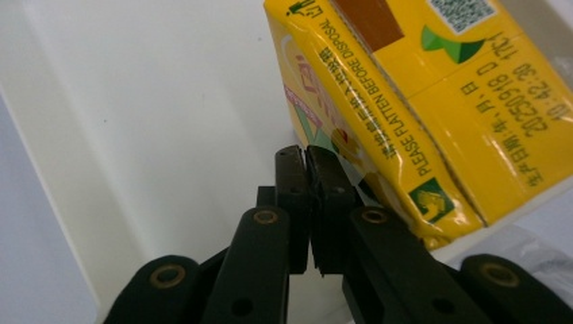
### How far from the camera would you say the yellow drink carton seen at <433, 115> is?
6 centimeters

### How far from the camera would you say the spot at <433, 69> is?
6 centimeters

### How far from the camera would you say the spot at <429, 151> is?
6 centimeters

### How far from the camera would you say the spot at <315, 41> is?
6 centimeters

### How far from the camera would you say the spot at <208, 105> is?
17 centimeters

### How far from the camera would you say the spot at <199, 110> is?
17 centimeters

